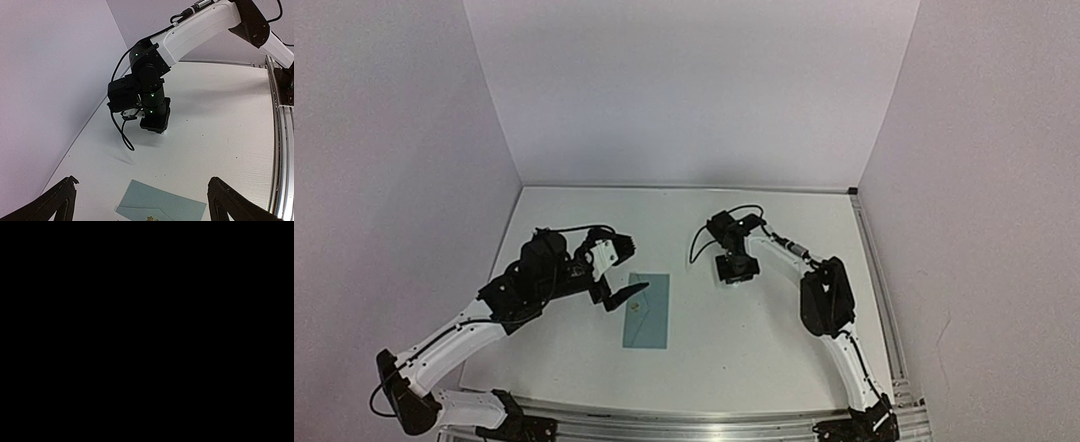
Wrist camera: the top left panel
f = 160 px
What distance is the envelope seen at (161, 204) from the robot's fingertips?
about 32.7 centimetres

